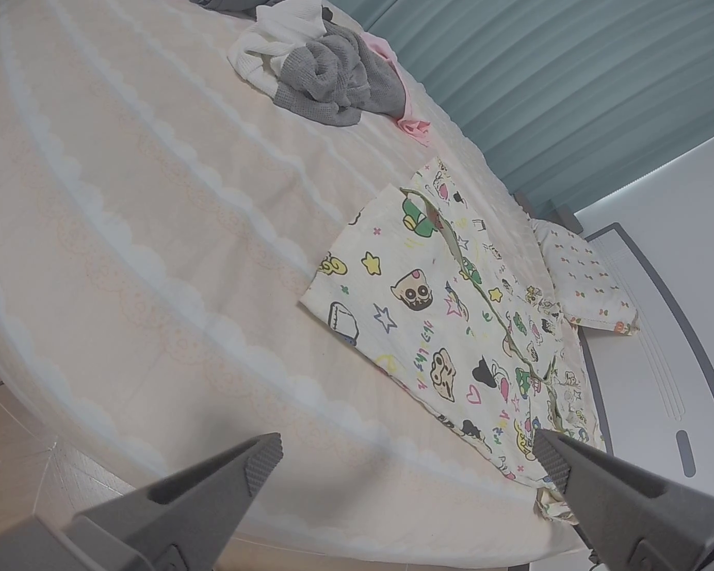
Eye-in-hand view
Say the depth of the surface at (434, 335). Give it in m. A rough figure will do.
Approximately 0.24m

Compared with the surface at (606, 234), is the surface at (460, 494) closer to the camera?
Yes

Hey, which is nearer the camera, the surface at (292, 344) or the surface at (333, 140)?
The surface at (292, 344)

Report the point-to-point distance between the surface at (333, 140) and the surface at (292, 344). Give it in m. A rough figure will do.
Approximately 0.26m

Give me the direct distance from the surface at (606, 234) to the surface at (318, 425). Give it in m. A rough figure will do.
Approximately 1.70m

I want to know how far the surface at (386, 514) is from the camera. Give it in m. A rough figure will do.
Approximately 0.14m

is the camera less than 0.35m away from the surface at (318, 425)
Yes

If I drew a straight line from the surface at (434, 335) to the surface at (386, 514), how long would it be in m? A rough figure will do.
Approximately 0.15m

